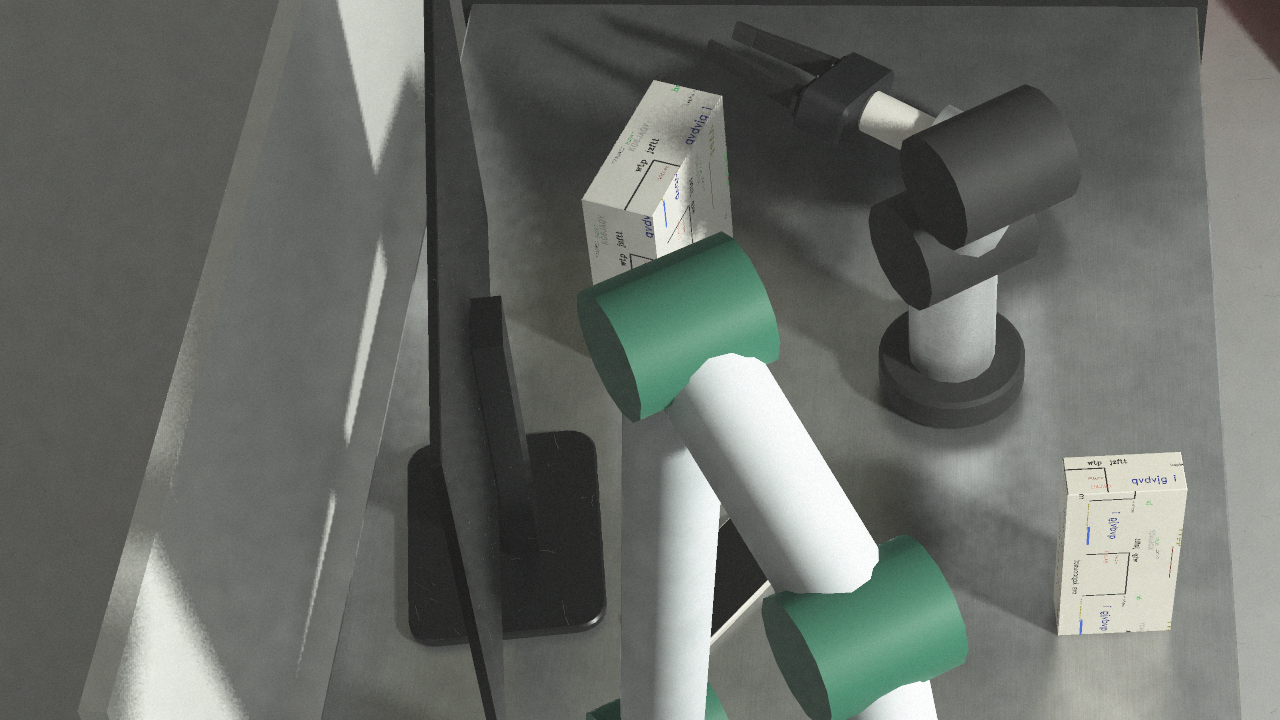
Between the monitor at column 487, row 434 and the box at column 1118, row 542, how far is it?
A) 1.13 metres B) 0.11 metres C) 0.24 metres D) 0.52 metres
Answer: D) 0.52 metres
Between the surface at column 776, row 45 and the surface at column 701, row 183, how far is it?
A) 0.18 metres B) 0.28 metres
Answer: B) 0.28 metres
Between the surface at column 703, row 712 and the surface at column 520, row 505, how far is it?
A) 0.39 metres B) 0.28 metres C) 0.56 metres
Answer: A) 0.39 metres
Between the surface at column 578, row 618 and the surface at column 694, row 637, how far is it?
A) 0.12 metres B) 0.50 metres C) 0.06 metres D) 0.24 metres
Answer: B) 0.50 metres
Estimate depth: the monitor at column 487, row 434.
A) 1.26 metres B) 2.16 metres
Answer: B) 2.16 metres
